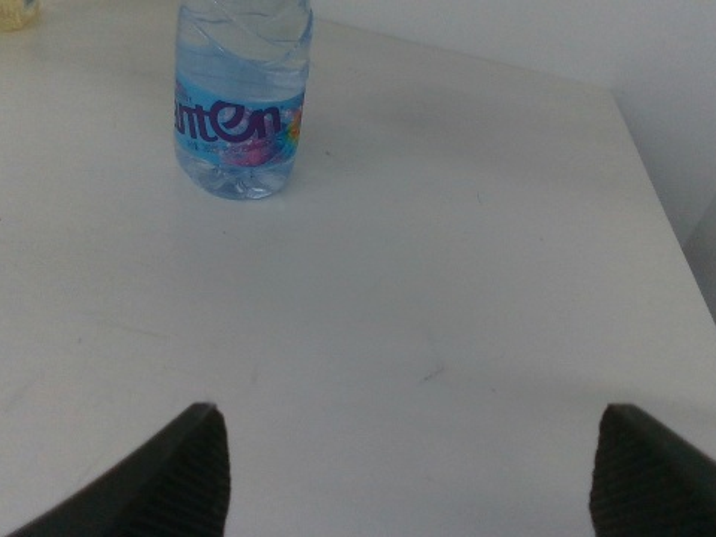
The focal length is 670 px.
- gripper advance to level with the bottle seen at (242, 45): 23.7 cm.
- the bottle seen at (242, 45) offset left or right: Left 7.3 cm.
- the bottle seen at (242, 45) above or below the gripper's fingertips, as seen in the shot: Above.
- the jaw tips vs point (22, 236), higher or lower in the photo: Lower.
